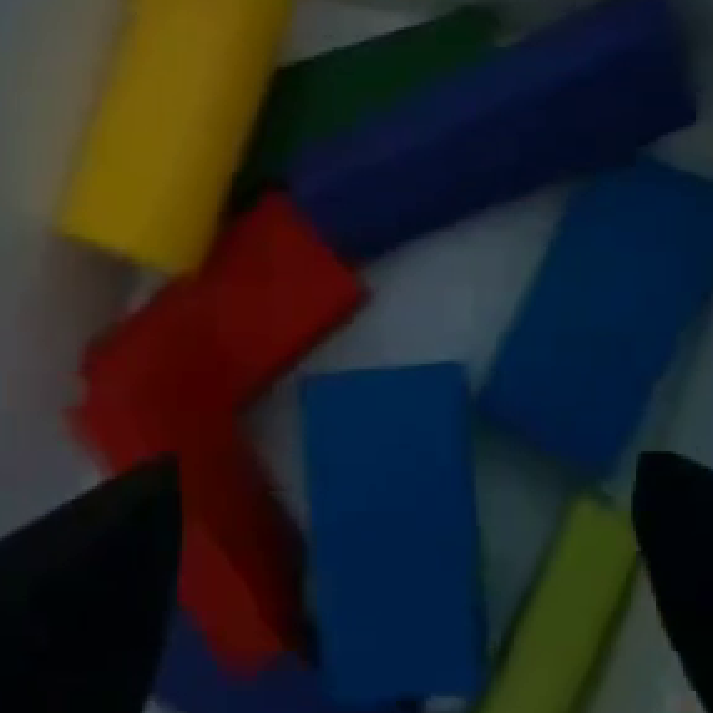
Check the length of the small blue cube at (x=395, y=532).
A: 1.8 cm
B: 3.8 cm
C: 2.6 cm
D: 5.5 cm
D: 5.5 cm
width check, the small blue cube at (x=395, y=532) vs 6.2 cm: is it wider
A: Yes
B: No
B: No
